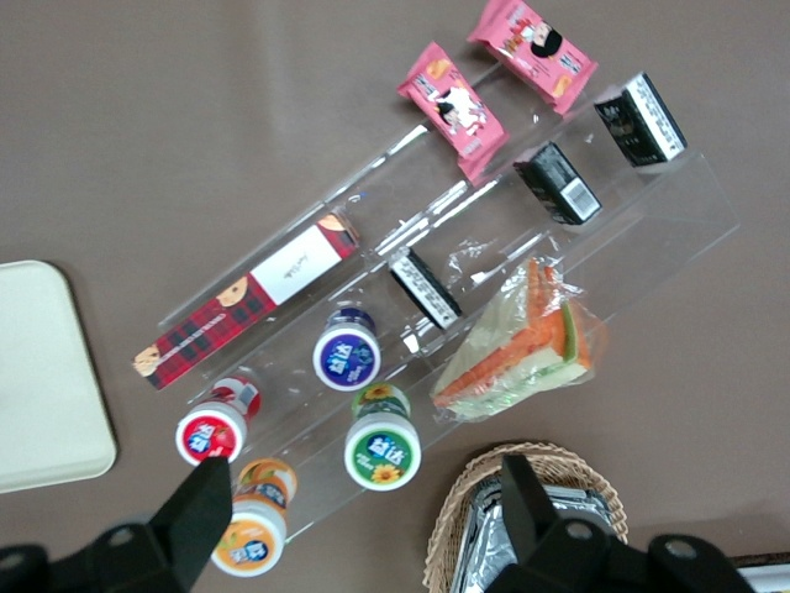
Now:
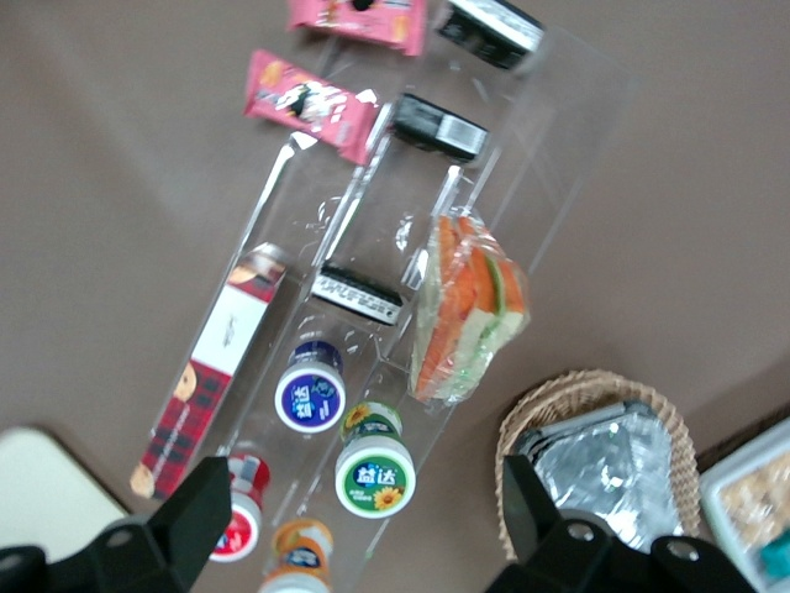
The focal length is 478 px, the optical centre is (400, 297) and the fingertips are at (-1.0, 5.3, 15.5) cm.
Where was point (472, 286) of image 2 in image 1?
[550, 328]
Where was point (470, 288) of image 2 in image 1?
[549, 329]
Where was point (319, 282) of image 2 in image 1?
[402, 262]
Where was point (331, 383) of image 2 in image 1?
[372, 354]
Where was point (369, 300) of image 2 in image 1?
[435, 299]
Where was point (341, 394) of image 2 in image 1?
[375, 367]
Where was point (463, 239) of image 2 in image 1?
[550, 285]
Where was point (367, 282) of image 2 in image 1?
[440, 282]
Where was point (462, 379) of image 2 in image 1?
[486, 403]
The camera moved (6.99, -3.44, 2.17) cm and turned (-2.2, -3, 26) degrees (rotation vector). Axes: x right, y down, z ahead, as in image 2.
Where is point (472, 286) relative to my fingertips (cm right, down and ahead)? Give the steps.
In image 1: (550, 328)
Lens distortion: small
With the camera's turn undone = (550, 328) rotated by (2.2, 3, -26) degrees = (572, 235)
Shift in x = 572 − 472 = 100 px
Pixels from centre = 572 − 400 = 172 px
Depth = (focal length × move right − pixels from centre × move ahead) ÷ shift = (478 × 6.99 − 172 × 2.17) ÷ 100 = (3341.22 − 373.24) ÷ 100 = 2967.98 ÷ 100 = 29.7 cm
Right of the camera = (x − centre x) × depth ÷ focal length = (472 − 400) × 29.7 ÷ 478 = 4.5 cm
Down from the camera = (y − centre y) × depth ÷ focal length = (286 − 297) × 29.7 ÷ 478 = -0.7 cm
From the fingertips = (right, down, depth) − fingertips = (4.5, -0.7, 29.7) − (-1.0, 5.3, 15.5) = (5.5, -6.0, 14.2) cm
Would closing now pinch that exact spot? no
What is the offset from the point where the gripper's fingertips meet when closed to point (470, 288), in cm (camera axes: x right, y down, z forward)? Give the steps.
In image 1: (549, 329)
Lens distortion: small
With the camera's turn undone = (549, 329) rotated by (2.2, 3, -26) degrees = (571, 236)
Shift in x = 571 − 470 = 101 px
Pixels from centre = 571 − 400 = 171 px
Depth = (focal length × move right − pixels from centre × move ahead) ÷ shift = (478 × 6.99 − 171 × 2.17) ÷ 101 = (3341.22 − 371.07) ÷ 101 = 2970.15 ÷ 101 = 29.4 cm
Right of the camera = (x − centre x) × depth ÷ focal length = (470 − 400) × 29.4 ÷ 478 = 4.3 cm
Down from the camera = (y − centre y) × depth ÷ focal length = (288 − 297) × 29.4 ÷ 478 = -0.6 cm
From the fingertips = (right, down, depth) − fingertips = (4.3, -0.6, 29.4) − (-1.0, 5.3, 15.5) = (5.3, -5.9, 13.9) cm
Would closing now pinch that exact spot? no
